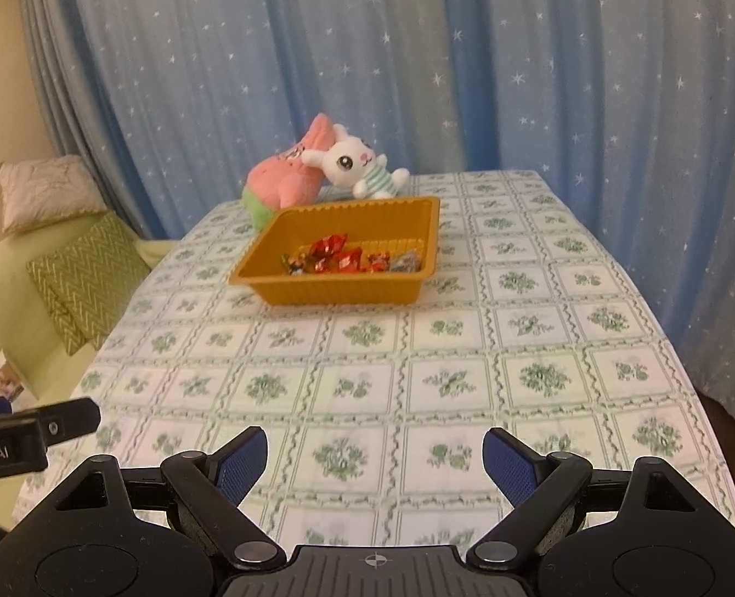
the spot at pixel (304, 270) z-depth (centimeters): 59.5
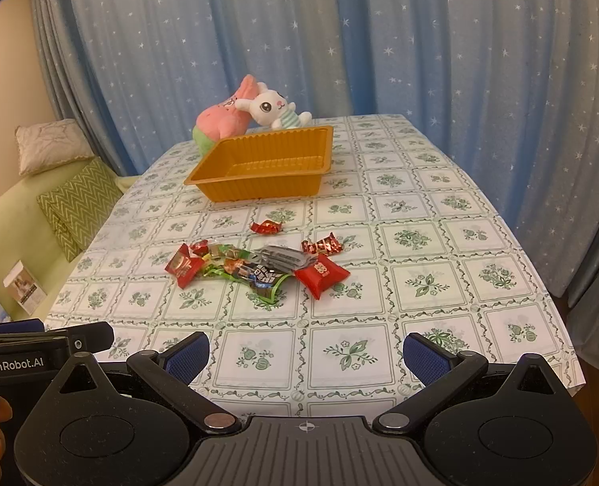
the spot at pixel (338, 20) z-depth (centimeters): 69.1
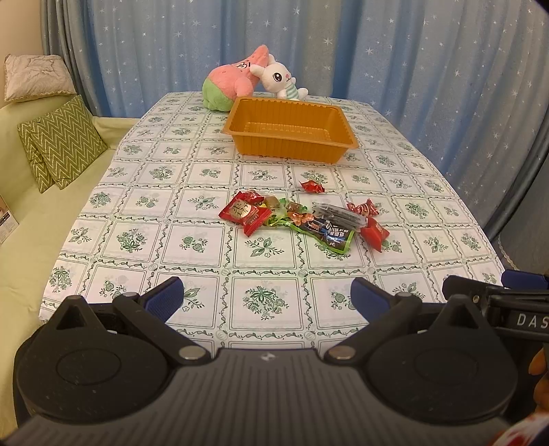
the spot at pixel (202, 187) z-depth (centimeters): 44.2
